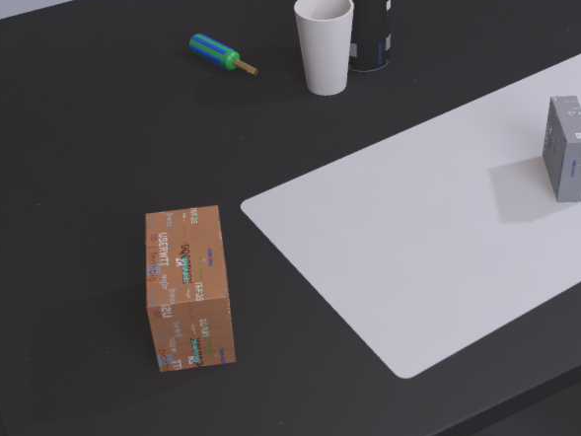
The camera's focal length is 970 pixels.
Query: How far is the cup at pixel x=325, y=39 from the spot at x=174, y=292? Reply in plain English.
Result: It's about 16.1 inches.
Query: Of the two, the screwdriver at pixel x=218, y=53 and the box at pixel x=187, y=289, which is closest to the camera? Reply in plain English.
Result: The box, by the look of it.
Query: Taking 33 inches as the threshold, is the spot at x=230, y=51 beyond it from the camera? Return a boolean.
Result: True
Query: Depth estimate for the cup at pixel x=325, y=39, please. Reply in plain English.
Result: Its depth is about 42.6 inches.
